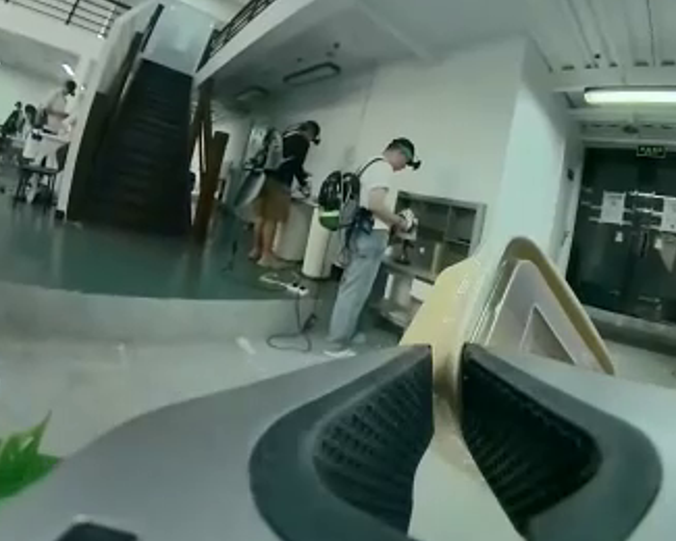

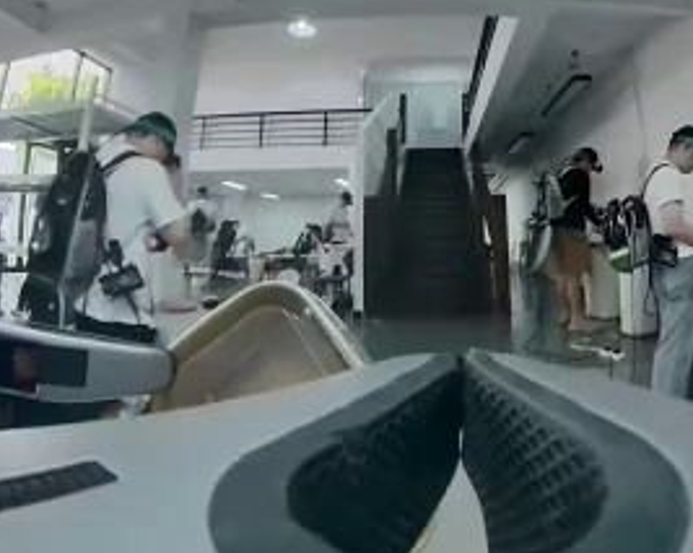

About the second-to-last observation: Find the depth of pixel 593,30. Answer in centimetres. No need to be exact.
153

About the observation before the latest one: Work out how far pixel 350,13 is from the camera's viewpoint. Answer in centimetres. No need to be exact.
257

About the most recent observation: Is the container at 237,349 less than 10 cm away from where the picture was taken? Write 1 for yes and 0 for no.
0

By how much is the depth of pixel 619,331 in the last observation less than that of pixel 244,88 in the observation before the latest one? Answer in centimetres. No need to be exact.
272

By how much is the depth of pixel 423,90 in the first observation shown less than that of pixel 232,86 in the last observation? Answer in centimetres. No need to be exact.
244

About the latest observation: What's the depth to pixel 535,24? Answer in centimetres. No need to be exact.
223

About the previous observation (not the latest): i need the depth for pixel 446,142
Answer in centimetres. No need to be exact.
262

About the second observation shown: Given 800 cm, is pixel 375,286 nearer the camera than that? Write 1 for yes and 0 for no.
1

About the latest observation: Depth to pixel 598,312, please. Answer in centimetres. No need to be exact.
328

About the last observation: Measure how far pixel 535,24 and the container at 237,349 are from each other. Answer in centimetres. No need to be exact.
305

